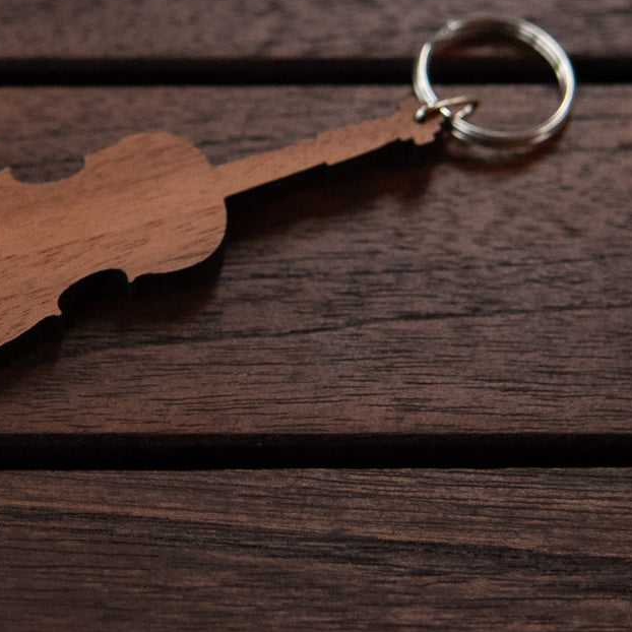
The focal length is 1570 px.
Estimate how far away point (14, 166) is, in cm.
23.0
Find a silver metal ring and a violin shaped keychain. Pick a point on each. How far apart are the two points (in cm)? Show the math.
Silver metal ring: at (503, 32), depth ≈ 24.3 cm
Violin shaped keychain: at (130, 212), depth ≈ 22.0 cm
Gap in the image plane ≈ 6.4 cm
Depth gap = 24.3 − 22.0 = 2.3 cm
Straight-line distance = √(gap in the image plane² + depth gap²) = √(6.4² + 2.3²) = 6.8 cm
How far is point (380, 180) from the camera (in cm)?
23.1
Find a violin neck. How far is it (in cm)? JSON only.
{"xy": [326, 149], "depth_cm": 22.5}
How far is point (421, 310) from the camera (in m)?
0.219
